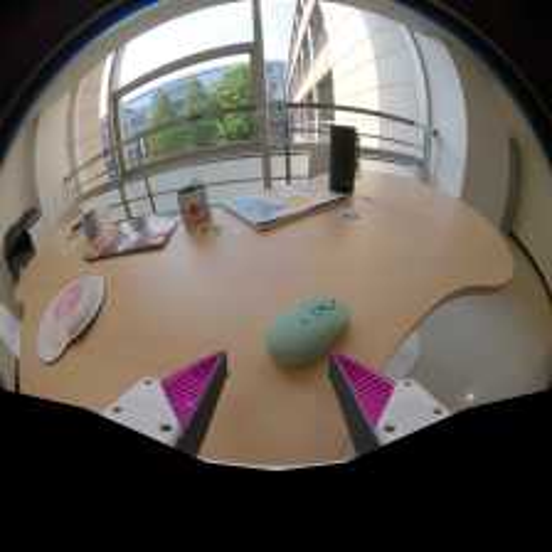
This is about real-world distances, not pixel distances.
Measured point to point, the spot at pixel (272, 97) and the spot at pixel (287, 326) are 1.77 meters apart.
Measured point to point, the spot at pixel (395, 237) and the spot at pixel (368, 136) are 1.56 meters apart.
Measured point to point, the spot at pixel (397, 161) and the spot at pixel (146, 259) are 2.08 meters apart.
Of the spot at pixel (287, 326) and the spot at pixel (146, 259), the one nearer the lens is the spot at pixel (287, 326).
